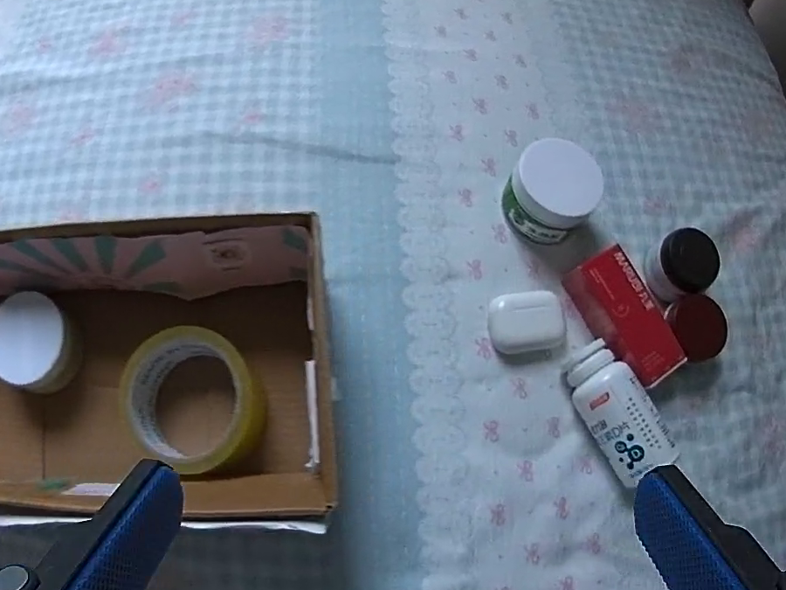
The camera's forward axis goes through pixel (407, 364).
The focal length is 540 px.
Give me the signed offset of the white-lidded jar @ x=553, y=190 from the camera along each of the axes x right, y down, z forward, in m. (0.103, -0.089, 0.374)
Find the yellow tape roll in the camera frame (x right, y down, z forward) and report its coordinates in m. (-0.166, 0.026, 0.330)
